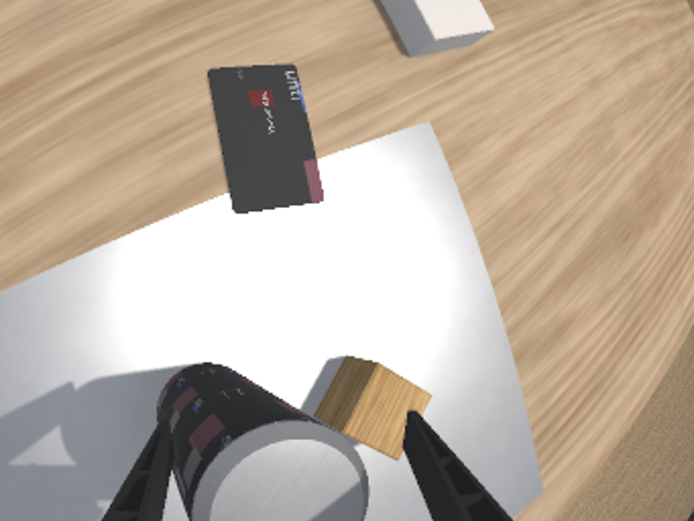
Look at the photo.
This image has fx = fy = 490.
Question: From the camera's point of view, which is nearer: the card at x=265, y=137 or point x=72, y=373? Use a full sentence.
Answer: Looking at the card at x=265, y=137 and point x=72, y=373, the camera sits closer to point x=72, y=373.

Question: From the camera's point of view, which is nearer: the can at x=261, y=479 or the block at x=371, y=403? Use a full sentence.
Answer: Looking at the can at x=261, y=479 and the block at x=371, y=403, the camera sits closer to the can.

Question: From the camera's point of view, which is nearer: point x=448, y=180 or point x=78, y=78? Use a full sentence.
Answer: Looking at point x=448, y=180 and point x=78, y=78, the camera sits closer to point x=78, y=78.

